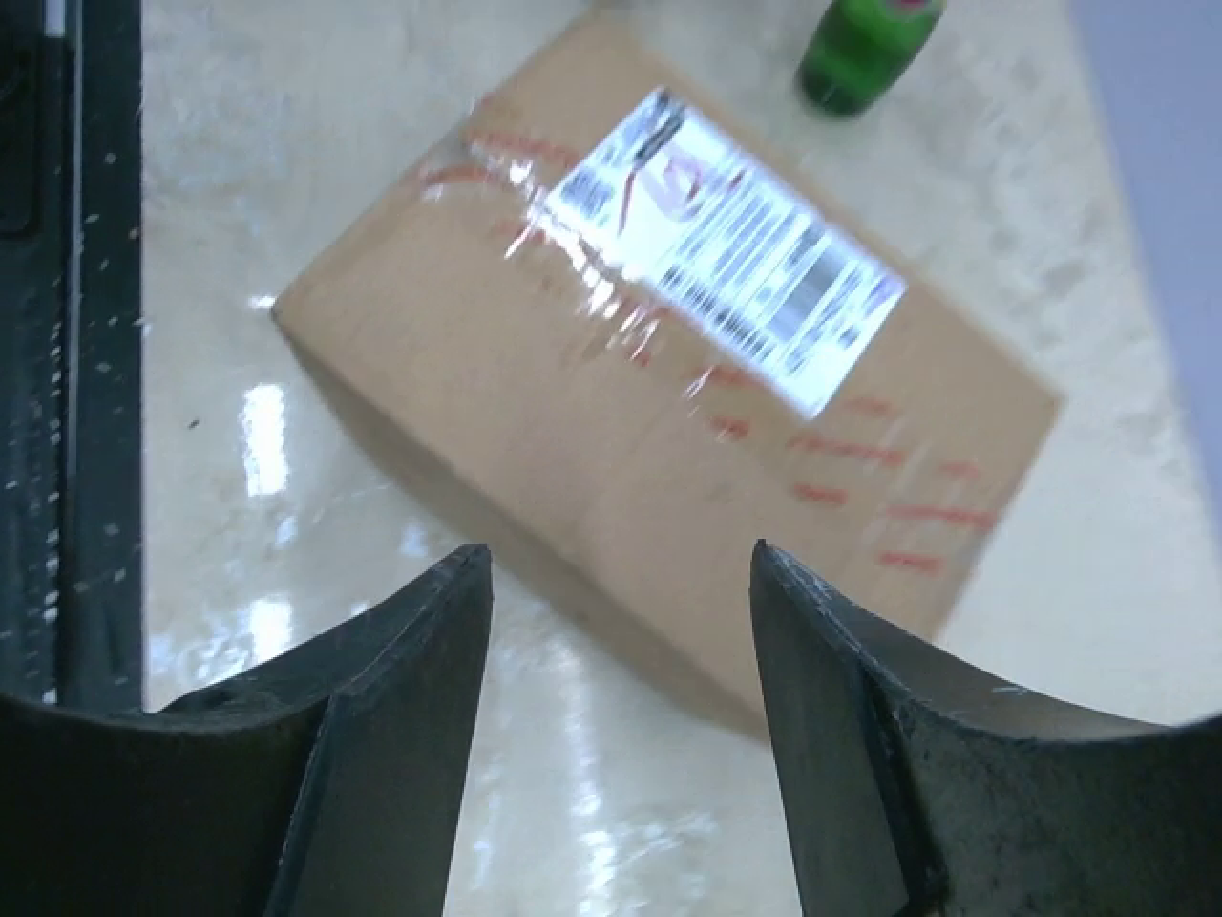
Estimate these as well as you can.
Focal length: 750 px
**Give me the range from the camera to the box.**
roughly 10.6 in

**Could you tell me how long the white label is in the real world?**
roughly 5.1 in

**Find the depth of the white label.**
roughly 11.4 in

